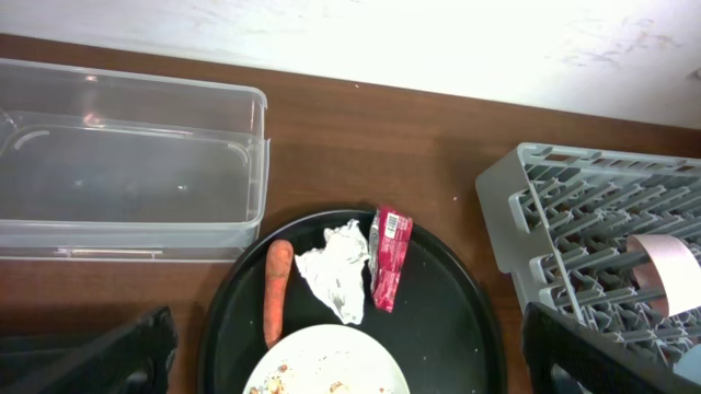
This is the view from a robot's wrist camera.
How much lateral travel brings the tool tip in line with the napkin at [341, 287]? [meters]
0.012 meters to the left
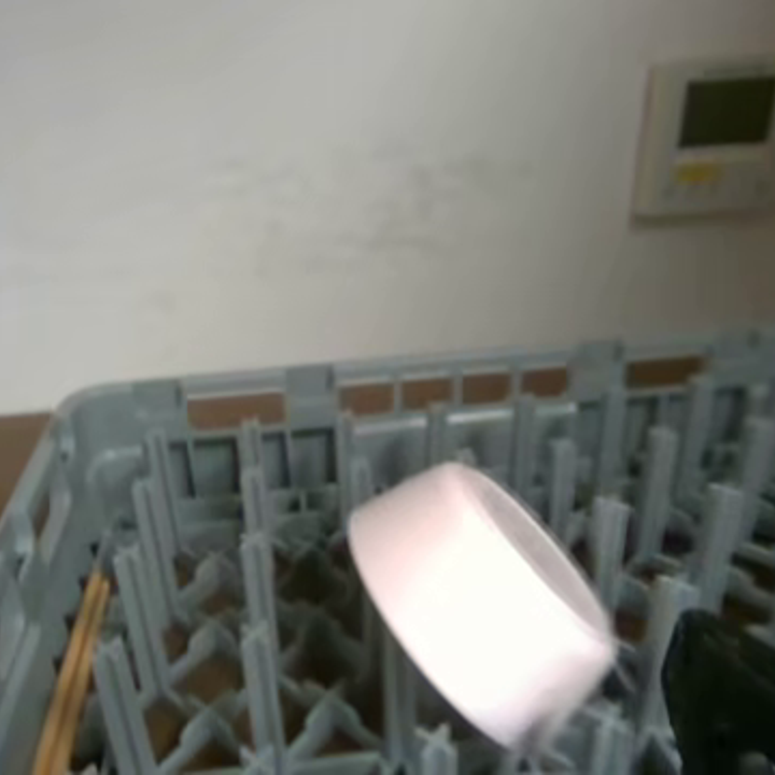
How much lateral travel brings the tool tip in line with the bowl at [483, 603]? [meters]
0.056 meters to the right
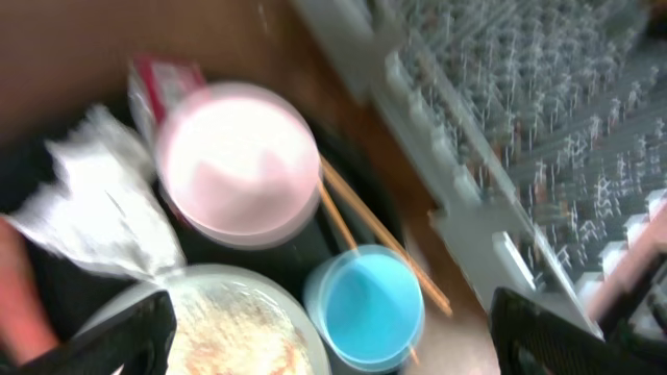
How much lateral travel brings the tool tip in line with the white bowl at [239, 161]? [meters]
0.085 meters to the left
